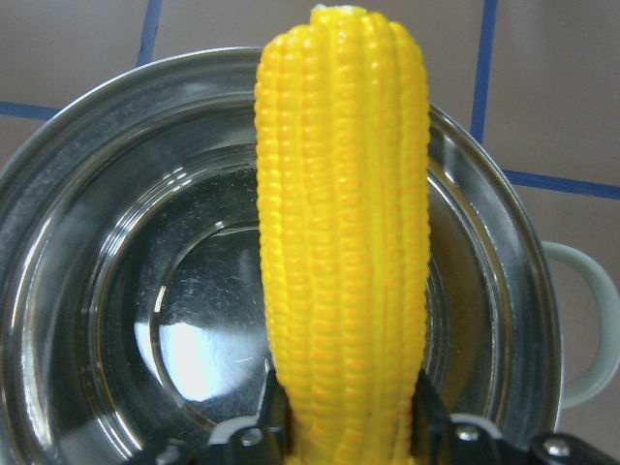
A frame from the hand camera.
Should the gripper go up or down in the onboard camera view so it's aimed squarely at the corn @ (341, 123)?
Up
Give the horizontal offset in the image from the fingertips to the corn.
0.004 meters to the left
